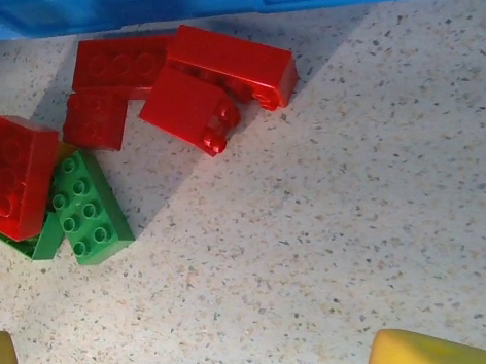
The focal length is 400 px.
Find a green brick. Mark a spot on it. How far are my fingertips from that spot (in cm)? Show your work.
Where the fingertips would meet: at (191, 352), depth ≈ 9.3 cm
Green brick: at (89, 213), depth ≈ 23.4 cm
Forward = object depth − fingertip depth = 23.4 − 9.3 = 14.1 cm
Right of the fingertips ≈ -5.7 cm
Down from the fingertips ≈ -2.8 cm
Distance = √(forward² + right² + down²) = √(14.1² + (-5.7)² + (-2.8)²) = 15.5 cm
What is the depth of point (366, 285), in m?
0.197
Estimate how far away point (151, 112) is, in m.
0.215
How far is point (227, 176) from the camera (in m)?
0.229
